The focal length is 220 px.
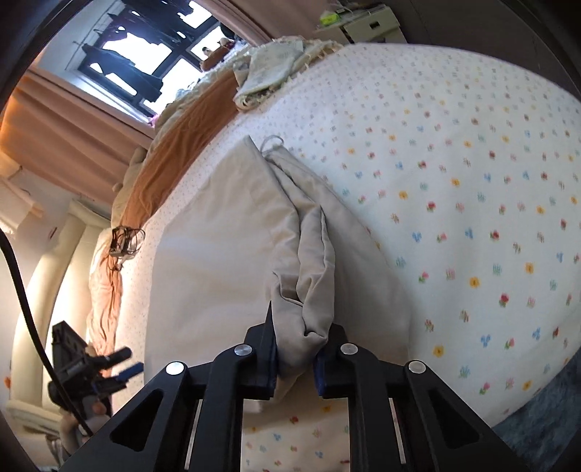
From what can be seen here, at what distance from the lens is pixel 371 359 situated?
0.233 ft

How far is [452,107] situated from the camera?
0.162m

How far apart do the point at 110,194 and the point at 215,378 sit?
2048mm

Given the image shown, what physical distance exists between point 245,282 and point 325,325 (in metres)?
0.128

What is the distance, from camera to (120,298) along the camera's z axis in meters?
0.767

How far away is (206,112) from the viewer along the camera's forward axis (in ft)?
2.280

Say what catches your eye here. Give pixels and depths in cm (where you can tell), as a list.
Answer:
- crumpled patterned cloth (269, 69): 54.2 cm
- floral bedsheet (454, 182): 14.1 cm
- orange-brown blanket (174, 153): 74.0 cm
- blue-grey rug (545, 418)
- window (145, 55)

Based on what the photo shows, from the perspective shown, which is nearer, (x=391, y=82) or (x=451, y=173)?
(x=451, y=173)

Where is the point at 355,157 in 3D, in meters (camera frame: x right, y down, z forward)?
(0.065, -0.097, 0.212)

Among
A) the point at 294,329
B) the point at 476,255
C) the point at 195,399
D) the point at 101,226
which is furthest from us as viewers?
the point at 101,226

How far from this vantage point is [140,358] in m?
0.356

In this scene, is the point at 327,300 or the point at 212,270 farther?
the point at 212,270

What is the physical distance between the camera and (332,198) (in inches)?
7.09

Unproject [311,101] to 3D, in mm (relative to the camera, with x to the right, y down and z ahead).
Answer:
(33, -267, 339)

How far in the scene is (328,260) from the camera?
119mm

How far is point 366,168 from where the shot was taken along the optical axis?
198 mm

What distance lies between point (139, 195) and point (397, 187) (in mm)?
998

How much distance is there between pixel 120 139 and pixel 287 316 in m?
1.850
